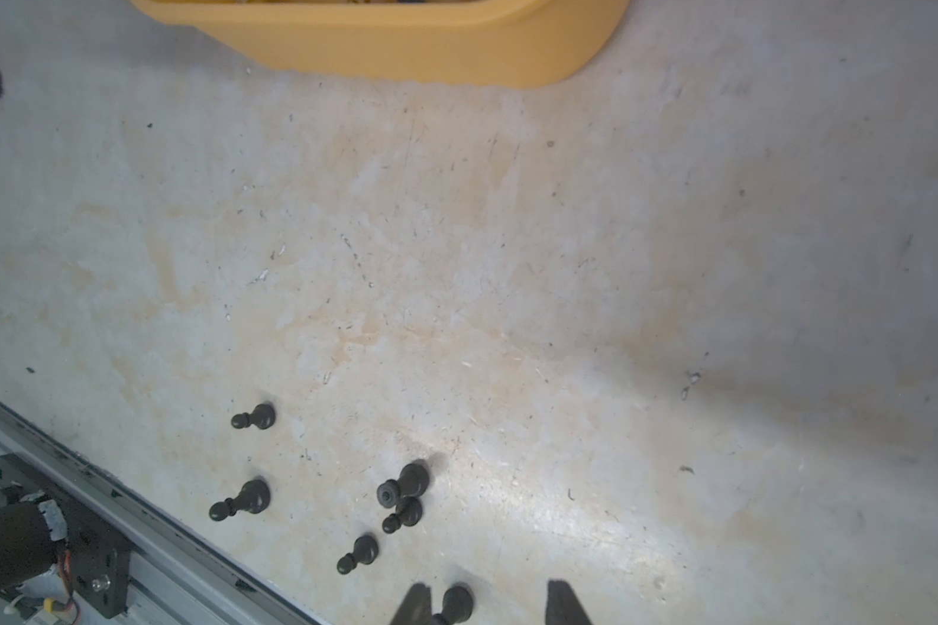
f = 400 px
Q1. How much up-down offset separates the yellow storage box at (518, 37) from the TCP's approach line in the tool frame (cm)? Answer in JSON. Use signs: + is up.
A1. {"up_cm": 11.7}

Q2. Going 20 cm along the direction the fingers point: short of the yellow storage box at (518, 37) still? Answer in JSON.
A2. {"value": false}

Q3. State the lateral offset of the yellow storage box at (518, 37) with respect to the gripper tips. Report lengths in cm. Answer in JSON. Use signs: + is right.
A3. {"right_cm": 0.8}

